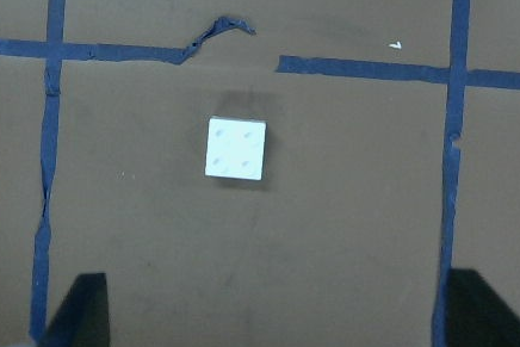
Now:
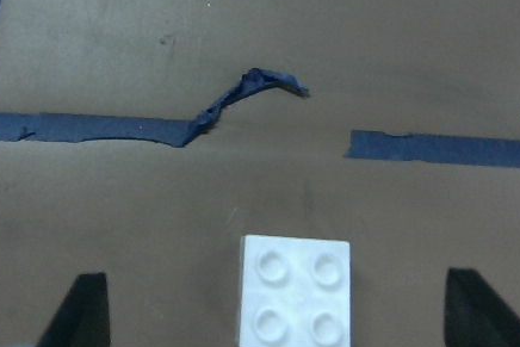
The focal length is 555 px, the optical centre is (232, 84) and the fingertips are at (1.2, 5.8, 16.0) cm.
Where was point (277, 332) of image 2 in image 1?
[223, 167]
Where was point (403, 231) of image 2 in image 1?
[304, 115]
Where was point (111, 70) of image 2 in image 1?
[136, 17]
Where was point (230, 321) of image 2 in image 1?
[203, 160]
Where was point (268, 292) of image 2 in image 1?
[220, 148]
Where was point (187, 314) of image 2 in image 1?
[182, 155]
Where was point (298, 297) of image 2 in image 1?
[234, 151]
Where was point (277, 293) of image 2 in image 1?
[224, 149]
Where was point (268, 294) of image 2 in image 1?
[220, 149]
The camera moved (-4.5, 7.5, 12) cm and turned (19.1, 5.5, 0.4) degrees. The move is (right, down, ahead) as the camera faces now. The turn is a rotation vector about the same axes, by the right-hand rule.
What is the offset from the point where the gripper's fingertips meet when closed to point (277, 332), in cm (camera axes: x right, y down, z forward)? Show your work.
Same point in image 1: (223, 167)
Lens distortion: small
Corrected for the turn = (223, 167) rotated by (-19.1, -5.5, -0.4) degrees = (166, 376)
Shift in x = 166 - 277 = -111 px
Pixels from centre = 166 - 232 = -66 px
Depth = (focal length * move right - pixels from centre * move ahead) / shift = (555 * (-4.5) - (-66) * 12) / (-111) = (-2497.5 - (-792)) / (-111) = -1705.5 / (-111) = 15.4 cm
Right of the camera = (x - centre x) * depth / focal length = (277 - 232) * 15.4 / 555 = 1.2 cm
Down from the camera = (y - centre y) * depth / focal length = (332 - 84) * 15.4 / 555 = 6.9 cm
Offset = (right, down, depth) - fingertips = (1.2, 6.9, 15.4) - (1.2, 5.8, 16.0) = (0.0, 1.1, -0.6) cm
Between the fingers? maybe
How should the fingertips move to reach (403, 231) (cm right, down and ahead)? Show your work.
Same point in image 1: (304, 115)
Lens distortion: small
Corrected for the turn = (304, 115) rotated by (-19.1, -5.5, -0.4) degrees = (254, 310)
Shift in x = 254 - 403 = -149 px
Pixels from centre = 254 - 232 = 22 px
Depth = (focal length * move right - pixels from centre * move ahead) / shift = (555 * (-4.5) - 22 * 12) / (-149) = (-2497.5 - 264) / (-149) = -2761.5 / (-149) = 18.5 cm
Right of the camera = (x - centre x) * depth / focal length = (403 - 232) * 18.5 / 555 = 5.7 cm
Down from the camera = (y - centre y) * depth / focal length = (231 - 84) * 18.5 / 555 = 4.9 cm
Offset = (right, down, depth) - fingertips = (5.7, 4.9, 18.5) - (1.2, 5.8, 16.0) = (4.5, -0.9, 2.5) cm
Between the fingers? no
